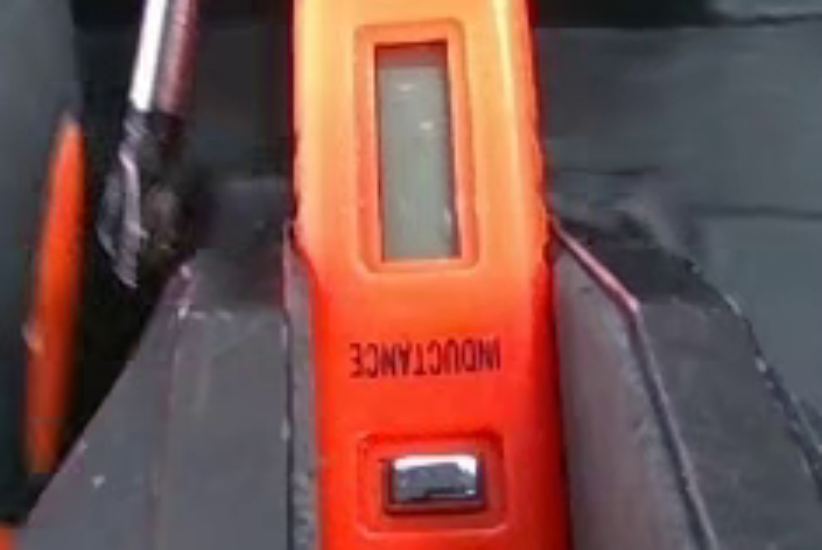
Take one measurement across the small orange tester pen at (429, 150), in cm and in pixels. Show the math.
Actual size ≈ 1.6 cm
Endpoints: (298, 156), (535, 147)
Size in pixels = √((535 − 298)² + (156 − 147)²) = 237 px
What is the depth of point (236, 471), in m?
0.068
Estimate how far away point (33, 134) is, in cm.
11.4
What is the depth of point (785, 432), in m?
0.070
